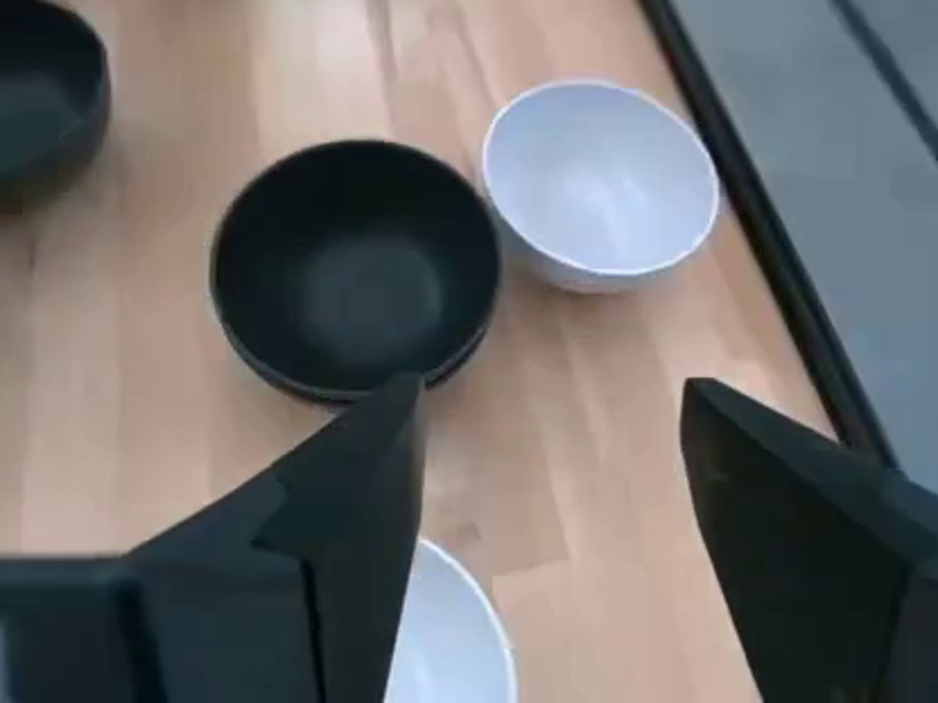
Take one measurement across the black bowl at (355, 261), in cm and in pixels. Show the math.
Actual size ≈ 15.2 cm
Edges: (212, 297), (498, 240)
Size in the image = √((498 - 212)² + (297 - 240)²) = 292 px
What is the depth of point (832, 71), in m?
2.076
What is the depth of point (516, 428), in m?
0.442
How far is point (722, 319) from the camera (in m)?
0.500
